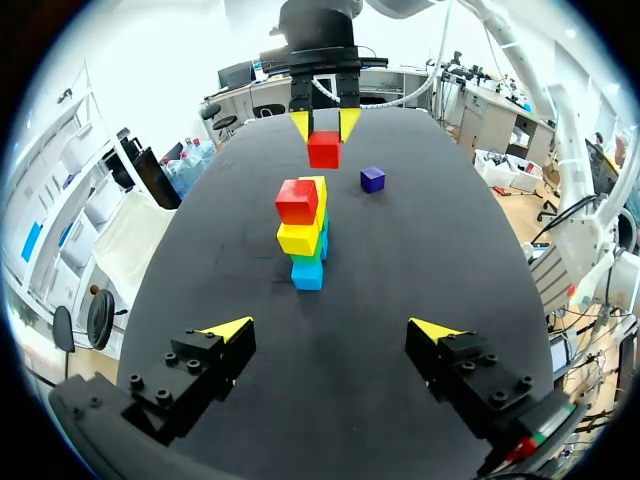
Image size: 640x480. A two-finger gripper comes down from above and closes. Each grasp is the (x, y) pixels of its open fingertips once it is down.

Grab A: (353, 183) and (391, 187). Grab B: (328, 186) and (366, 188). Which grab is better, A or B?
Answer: A

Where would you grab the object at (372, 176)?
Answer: [[354, 190], [387, 176]]

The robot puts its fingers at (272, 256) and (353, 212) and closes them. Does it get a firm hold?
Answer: No

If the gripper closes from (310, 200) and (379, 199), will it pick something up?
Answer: No

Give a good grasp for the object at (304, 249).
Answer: [[271, 222], [332, 198]]

